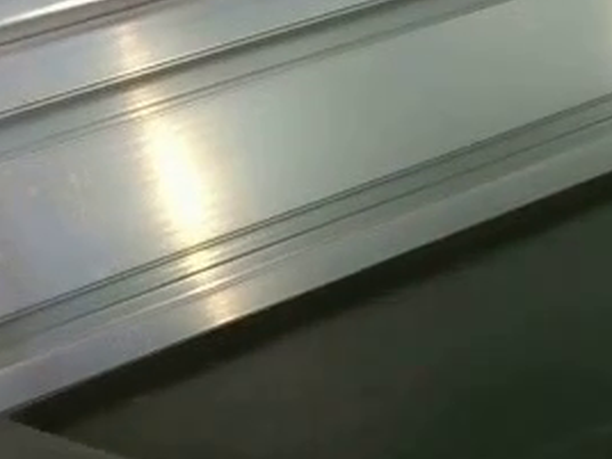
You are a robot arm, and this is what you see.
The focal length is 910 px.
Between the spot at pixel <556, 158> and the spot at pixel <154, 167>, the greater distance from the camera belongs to the spot at pixel <556, 158>.
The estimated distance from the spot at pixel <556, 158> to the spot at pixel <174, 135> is 3.9 inches.
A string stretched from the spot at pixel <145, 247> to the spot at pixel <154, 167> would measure 0.7 inches.
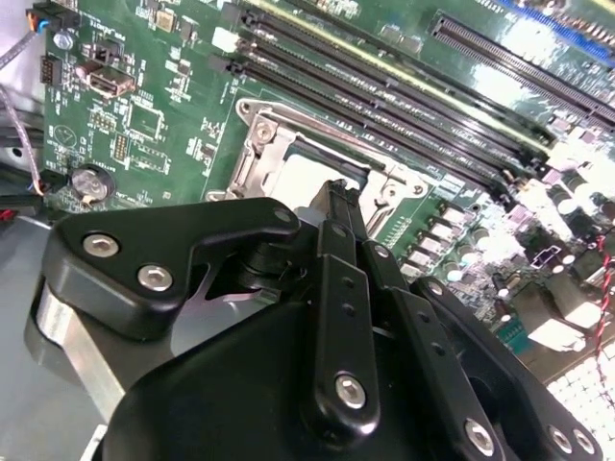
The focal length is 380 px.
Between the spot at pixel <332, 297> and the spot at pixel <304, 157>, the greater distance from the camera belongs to the spot at pixel <304, 157>.
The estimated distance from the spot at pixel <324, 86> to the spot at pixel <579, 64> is 4.1 inches.
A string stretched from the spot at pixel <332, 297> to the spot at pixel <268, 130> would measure 4.5 inches.
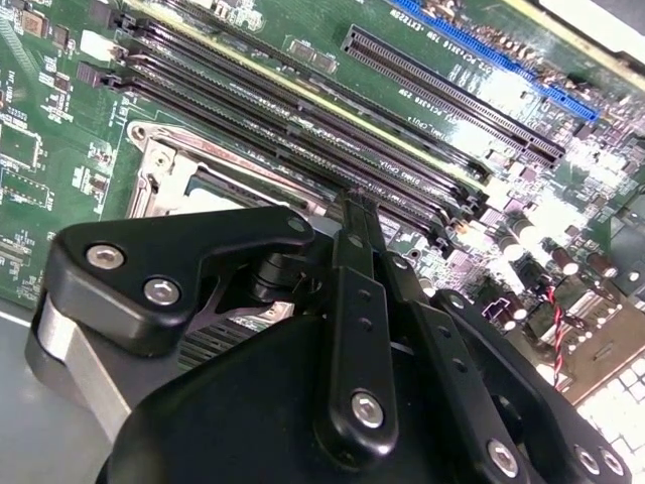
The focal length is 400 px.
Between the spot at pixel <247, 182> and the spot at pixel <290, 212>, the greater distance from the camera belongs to the spot at pixel <247, 182>.
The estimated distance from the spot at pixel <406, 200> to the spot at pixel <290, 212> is 2.5 inches.
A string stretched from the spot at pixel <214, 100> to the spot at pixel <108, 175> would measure 2.3 inches.
